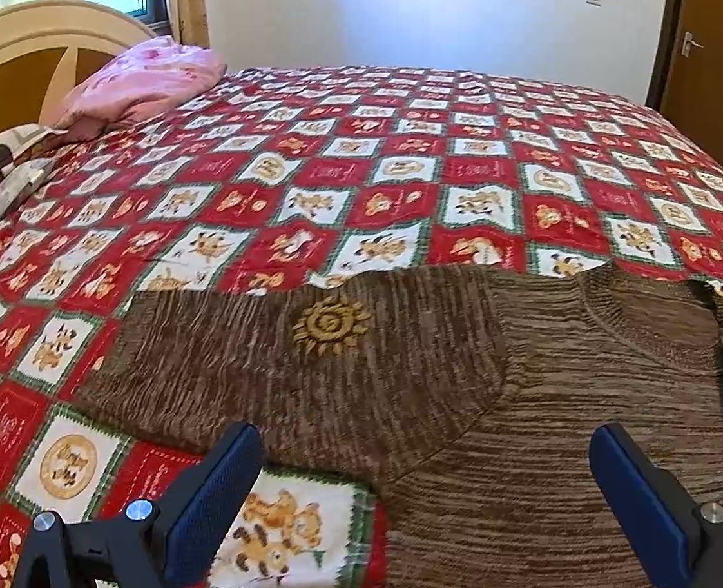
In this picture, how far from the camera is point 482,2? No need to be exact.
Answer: Point 482,2 lies at roughly 161 centimetres from the camera.
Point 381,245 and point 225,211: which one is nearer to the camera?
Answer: Between point 381,245 and point 225,211, the lens is nearest to point 381,245.
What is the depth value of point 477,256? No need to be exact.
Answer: As far as I can tell, point 477,256 is 34 centimetres from the camera.
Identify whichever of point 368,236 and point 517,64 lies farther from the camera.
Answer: Comparing how far point 368,236 and point 517,64 are from the camera, the farther is point 517,64.
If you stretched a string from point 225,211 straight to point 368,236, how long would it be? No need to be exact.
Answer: A string stretched from point 225,211 to point 368,236 would measure 19 centimetres.
